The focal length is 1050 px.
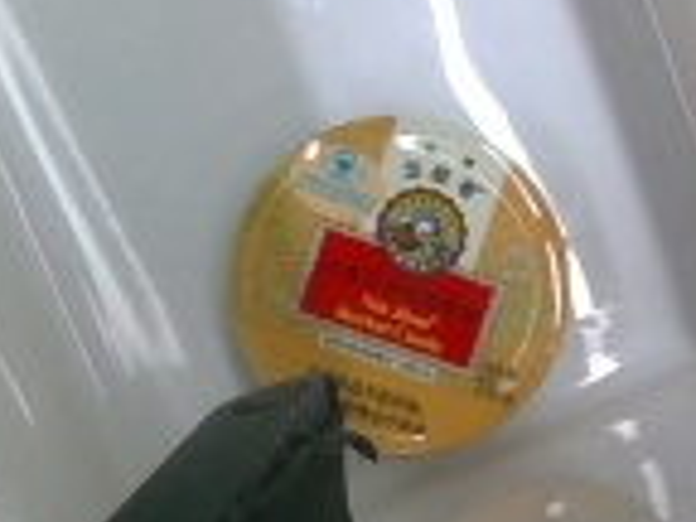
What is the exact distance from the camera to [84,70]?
25.3 centimetres

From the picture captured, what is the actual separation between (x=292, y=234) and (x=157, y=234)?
33 mm

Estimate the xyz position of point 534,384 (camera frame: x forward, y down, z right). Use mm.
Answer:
(228, 27, 41)

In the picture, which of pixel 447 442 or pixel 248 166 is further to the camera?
pixel 248 166

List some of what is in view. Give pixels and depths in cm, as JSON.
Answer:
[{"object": "tin", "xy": [403, 282], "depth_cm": 23.2}]

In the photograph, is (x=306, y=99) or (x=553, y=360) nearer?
(x=553, y=360)

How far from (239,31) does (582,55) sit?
7.8 cm

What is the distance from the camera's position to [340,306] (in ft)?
0.77

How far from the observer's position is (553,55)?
251mm

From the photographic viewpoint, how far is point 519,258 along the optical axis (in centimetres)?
22.9

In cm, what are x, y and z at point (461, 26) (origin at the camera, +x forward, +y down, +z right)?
(25.2, -5.4, 2.7)

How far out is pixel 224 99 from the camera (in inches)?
9.91

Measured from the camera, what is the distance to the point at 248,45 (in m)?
0.25

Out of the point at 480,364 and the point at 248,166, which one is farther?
the point at 248,166

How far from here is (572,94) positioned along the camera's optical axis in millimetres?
250

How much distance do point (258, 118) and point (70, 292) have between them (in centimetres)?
5.6

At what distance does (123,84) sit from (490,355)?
0.326 feet

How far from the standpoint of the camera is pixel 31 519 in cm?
24.4
